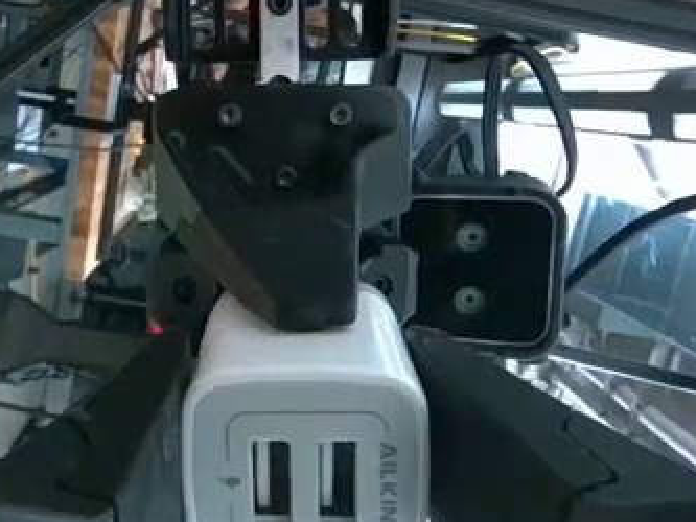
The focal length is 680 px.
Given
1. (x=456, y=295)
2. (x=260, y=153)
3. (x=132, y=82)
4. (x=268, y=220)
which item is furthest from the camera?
(x=132, y=82)

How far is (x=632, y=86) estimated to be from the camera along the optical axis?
2.433 meters

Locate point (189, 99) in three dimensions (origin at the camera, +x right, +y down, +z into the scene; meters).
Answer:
(-0.033, -0.033, 0.136)

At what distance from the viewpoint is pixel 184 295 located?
16.9 cm

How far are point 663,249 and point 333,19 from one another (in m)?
2.794

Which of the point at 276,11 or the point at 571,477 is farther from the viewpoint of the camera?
the point at 276,11

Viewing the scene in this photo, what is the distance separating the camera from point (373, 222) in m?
0.141

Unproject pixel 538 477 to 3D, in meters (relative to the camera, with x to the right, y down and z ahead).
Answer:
(0.018, 0.020, 0.068)

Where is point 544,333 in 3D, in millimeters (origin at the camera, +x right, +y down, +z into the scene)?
(51, 19, 190)

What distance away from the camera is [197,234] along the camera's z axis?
11.2cm

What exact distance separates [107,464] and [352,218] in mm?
60

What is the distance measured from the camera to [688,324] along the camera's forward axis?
246.7 cm

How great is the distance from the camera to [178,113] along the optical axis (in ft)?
0.447

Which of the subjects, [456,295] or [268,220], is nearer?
[268,220]

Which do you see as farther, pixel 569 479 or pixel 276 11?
pixel 276 11

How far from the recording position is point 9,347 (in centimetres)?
52.9

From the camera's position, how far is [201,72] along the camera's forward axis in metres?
0.159

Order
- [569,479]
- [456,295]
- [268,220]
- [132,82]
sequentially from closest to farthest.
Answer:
[569,479]
[268,220]
[456,295]
[132,82]

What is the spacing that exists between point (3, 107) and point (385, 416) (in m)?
2.854

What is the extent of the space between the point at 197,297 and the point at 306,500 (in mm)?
95

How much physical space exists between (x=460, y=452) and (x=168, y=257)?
0.105m

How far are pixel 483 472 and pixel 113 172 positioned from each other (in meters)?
1.637

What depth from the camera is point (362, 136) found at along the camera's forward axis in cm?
14.2
